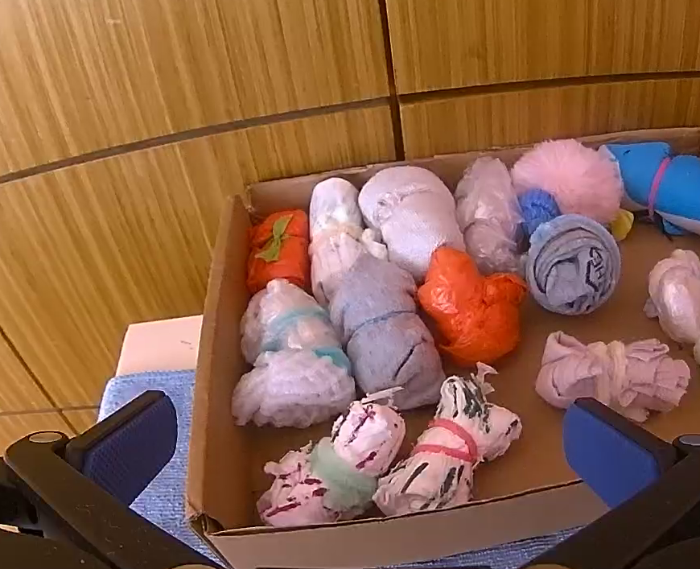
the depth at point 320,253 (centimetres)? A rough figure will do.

31 centimetres.

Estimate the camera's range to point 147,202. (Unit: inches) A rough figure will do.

14 inches.

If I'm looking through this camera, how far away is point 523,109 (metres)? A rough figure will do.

0.33 metres.

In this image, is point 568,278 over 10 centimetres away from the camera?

Yes.

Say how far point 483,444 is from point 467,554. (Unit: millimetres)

45 millimetres.

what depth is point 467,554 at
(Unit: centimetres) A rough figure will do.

21 centimetres.

